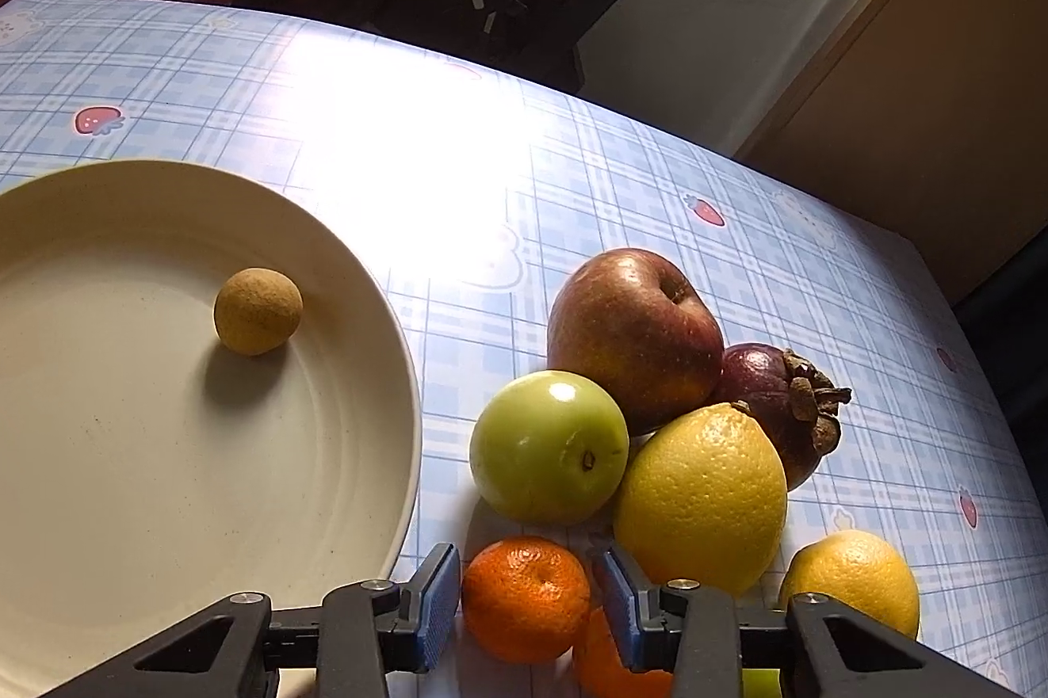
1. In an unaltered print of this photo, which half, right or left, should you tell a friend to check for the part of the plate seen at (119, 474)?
left
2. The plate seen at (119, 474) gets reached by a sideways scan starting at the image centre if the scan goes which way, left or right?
left
